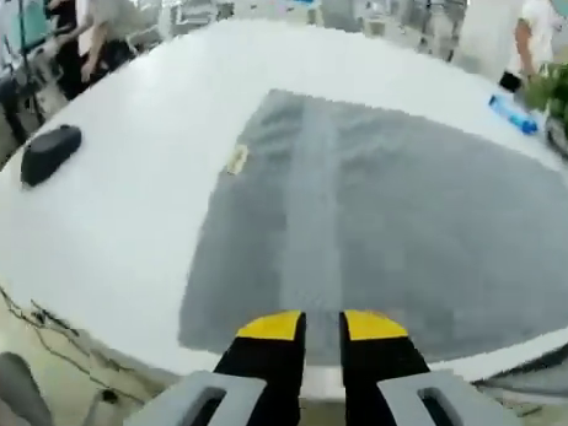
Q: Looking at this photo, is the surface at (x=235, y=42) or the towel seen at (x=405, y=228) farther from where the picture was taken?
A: the surface at (x=235, y=42)
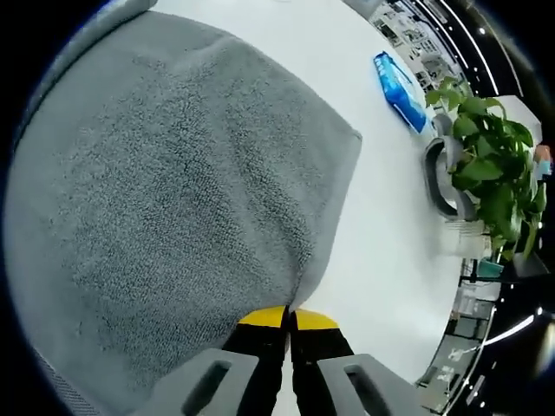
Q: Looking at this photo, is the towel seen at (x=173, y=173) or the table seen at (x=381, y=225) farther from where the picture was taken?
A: the table
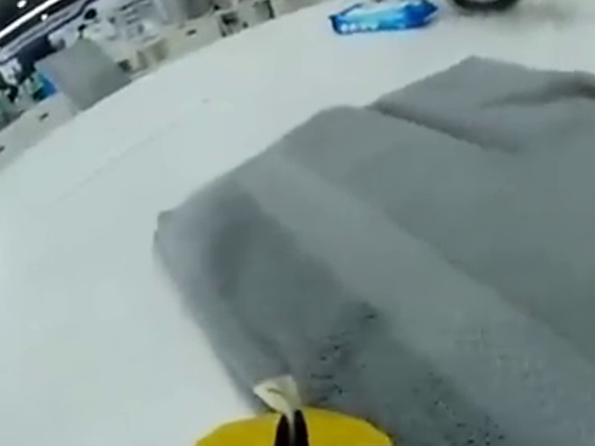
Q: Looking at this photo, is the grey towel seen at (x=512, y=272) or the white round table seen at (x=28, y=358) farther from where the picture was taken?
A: the white round table
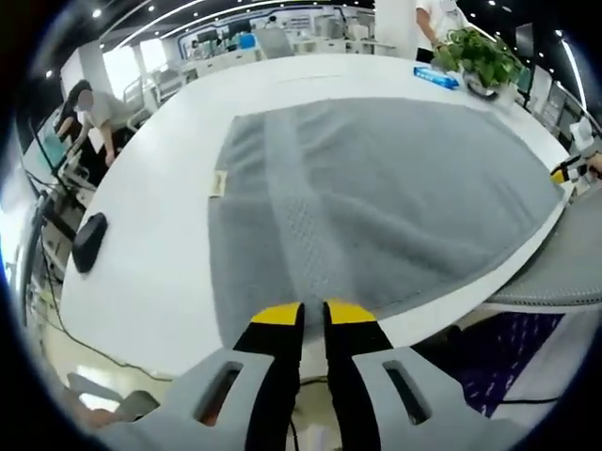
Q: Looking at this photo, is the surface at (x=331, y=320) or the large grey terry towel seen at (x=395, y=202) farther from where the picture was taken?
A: the large grey terry towel seen at (x=395, y=202)
